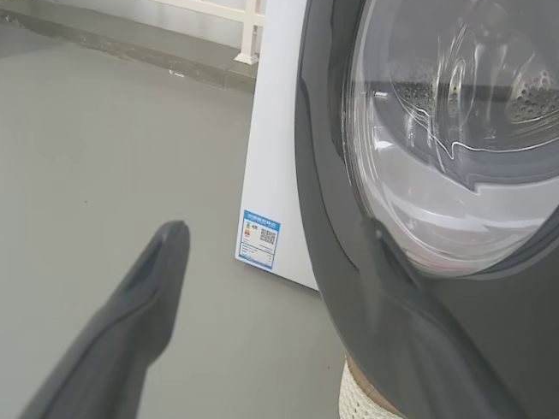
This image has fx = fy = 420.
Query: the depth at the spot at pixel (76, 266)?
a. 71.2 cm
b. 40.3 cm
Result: a
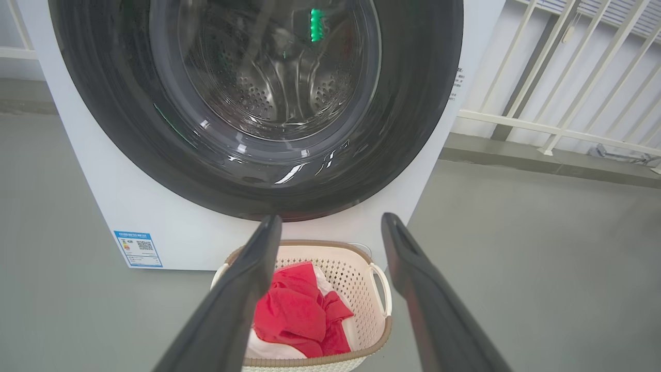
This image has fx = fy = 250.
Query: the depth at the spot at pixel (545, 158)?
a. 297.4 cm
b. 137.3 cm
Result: b
